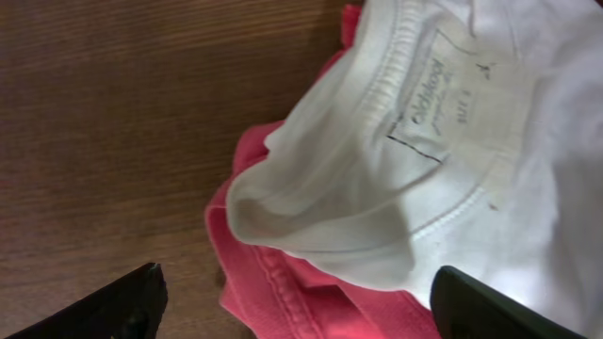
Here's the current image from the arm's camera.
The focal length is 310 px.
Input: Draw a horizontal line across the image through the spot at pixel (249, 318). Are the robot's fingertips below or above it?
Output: above
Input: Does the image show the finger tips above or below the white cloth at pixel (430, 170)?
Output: below
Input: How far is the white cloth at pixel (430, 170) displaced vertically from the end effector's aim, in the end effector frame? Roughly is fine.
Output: 1 inch up
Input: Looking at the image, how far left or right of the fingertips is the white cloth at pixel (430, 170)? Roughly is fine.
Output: 2 inches to the right
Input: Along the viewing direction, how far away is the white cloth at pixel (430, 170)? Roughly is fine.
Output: 4 inches
